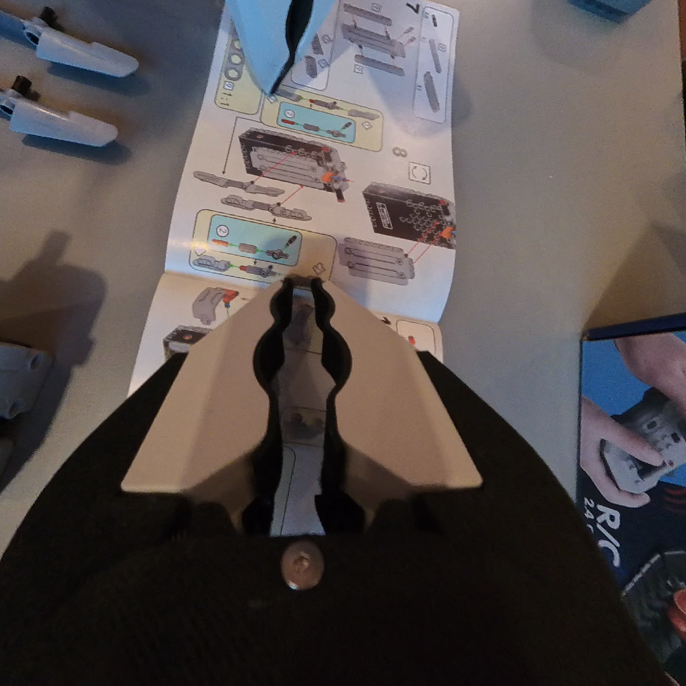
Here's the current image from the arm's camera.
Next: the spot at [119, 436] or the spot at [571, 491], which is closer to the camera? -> spot at [119, 436]
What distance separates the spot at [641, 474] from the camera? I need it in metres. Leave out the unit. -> 0.164
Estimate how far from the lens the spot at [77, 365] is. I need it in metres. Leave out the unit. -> 0.130
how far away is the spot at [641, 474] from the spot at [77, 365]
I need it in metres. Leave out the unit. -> 0.227
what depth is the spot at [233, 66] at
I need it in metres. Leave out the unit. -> 0.157
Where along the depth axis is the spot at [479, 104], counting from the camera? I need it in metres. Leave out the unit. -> 0.199
